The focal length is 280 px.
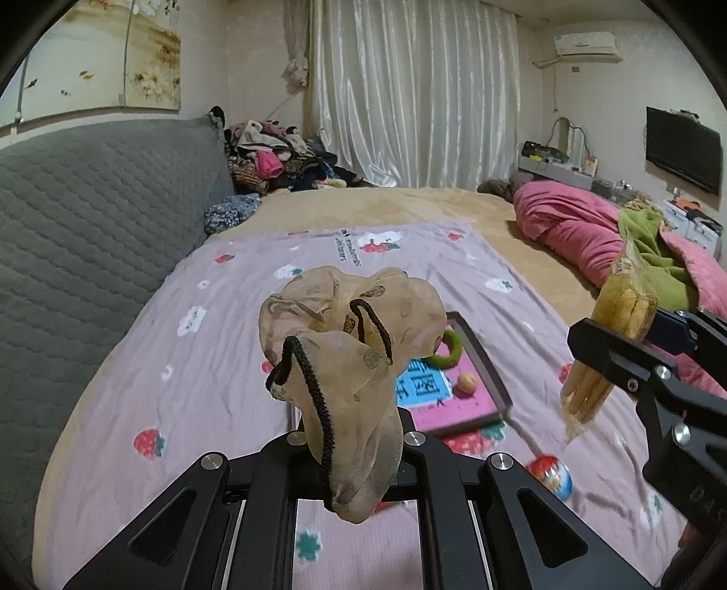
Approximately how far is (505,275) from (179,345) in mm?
783

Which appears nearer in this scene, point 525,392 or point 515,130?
point 525,392

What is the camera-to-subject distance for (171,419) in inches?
13.44

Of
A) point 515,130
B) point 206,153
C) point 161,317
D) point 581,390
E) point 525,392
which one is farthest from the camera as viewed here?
point 515,130

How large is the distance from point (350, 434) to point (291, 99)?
110.14 inches

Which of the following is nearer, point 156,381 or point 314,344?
point 314,344

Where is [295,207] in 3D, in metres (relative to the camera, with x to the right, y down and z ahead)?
(-0.303, -0.495, 1.252)

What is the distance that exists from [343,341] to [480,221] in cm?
116.9

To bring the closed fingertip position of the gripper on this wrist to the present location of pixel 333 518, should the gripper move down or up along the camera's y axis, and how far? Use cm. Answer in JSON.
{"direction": "down", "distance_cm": 20.1}

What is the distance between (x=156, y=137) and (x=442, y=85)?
248.5 cm

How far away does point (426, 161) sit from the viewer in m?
2.39

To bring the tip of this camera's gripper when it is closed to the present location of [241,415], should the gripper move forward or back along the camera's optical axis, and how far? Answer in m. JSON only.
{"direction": "forward", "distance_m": 0.237}

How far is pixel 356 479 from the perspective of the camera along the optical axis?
0.214ft

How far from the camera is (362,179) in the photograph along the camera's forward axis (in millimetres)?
2108

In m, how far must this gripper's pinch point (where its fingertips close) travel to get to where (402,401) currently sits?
0.29

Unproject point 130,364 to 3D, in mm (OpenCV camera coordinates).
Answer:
(-457, 106, 418)

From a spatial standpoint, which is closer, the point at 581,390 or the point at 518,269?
the point at 581,390

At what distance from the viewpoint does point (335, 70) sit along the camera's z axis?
1770mm

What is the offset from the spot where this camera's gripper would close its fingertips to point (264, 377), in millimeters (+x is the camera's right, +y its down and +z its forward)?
(-153, 74, 300)

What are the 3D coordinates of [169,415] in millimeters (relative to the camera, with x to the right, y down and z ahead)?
(-297, 164, 346)

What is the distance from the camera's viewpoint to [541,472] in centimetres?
23.0

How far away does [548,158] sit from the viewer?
2.19 meters

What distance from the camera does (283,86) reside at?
1881 mm

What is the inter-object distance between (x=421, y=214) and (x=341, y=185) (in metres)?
0.92

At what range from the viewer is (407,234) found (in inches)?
34.69

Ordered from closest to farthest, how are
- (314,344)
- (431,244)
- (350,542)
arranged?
(314,344), (350,542), (431,244)

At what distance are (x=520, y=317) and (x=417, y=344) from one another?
21.37 inches
